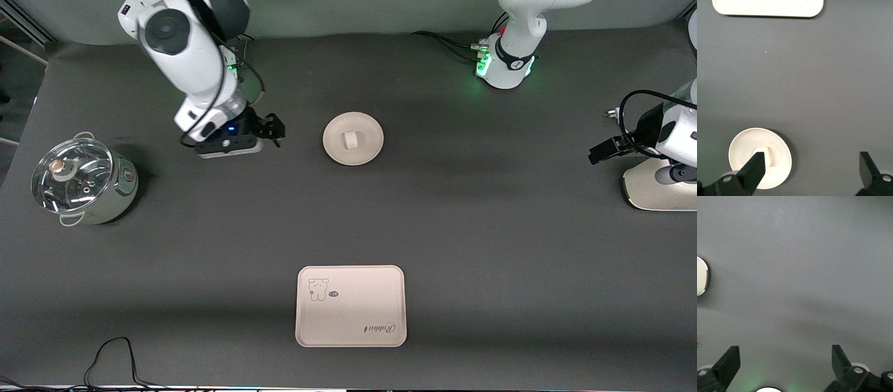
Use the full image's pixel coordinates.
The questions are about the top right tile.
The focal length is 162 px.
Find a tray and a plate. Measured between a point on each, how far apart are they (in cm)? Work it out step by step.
Tray: pixel (768, 7), depth ≈ 44.1 cm
Plate: pixel (779, 170), depth ≈ 50.3 cm
Offset across the image ≈ 47.7 cm
Depth offset = 50.3 - 44.1 = 6.2 cm
Total distance = √(offset across the image² + depth offset²) = √(47.7² + 6.2²) = 48.1 cm
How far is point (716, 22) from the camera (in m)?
0.463
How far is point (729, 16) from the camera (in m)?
0.457
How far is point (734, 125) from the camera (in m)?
0.506
